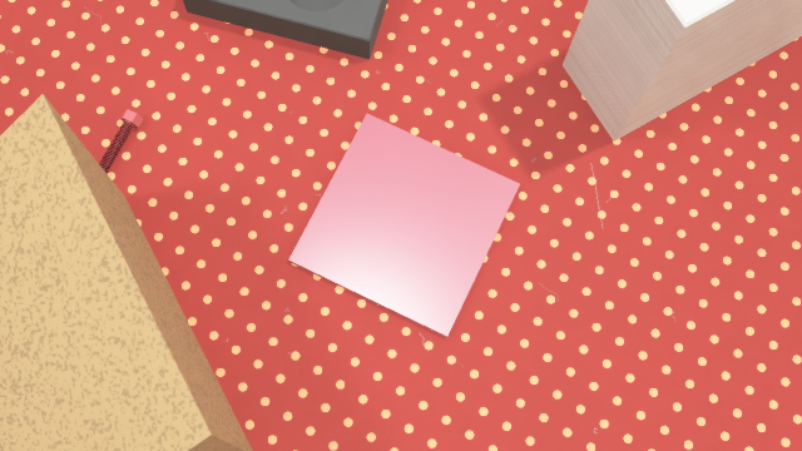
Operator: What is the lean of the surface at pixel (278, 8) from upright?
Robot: 90 deg
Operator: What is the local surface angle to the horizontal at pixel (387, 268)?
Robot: 0 deg
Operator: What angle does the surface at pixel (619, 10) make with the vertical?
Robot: 0 deg
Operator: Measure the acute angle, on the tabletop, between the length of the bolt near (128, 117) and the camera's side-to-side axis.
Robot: 65 deg
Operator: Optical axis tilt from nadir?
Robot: 16 deg
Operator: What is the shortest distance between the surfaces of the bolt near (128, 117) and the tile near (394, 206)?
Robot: 7cm
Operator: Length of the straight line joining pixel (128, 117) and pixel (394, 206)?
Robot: 9cm
